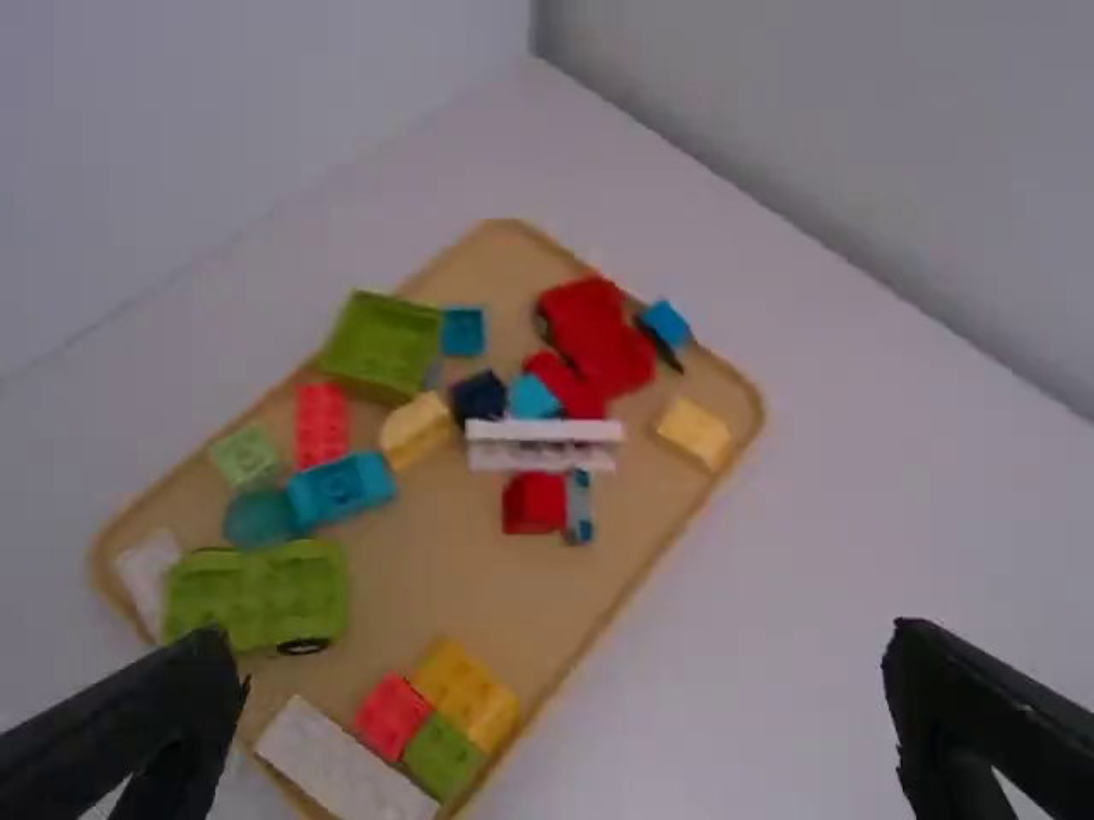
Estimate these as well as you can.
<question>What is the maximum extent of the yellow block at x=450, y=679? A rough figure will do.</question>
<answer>60 mm</answer>
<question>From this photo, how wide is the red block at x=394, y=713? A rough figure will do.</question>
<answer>32 mm</answer>
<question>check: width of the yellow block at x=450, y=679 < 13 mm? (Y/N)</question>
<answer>N</answer>
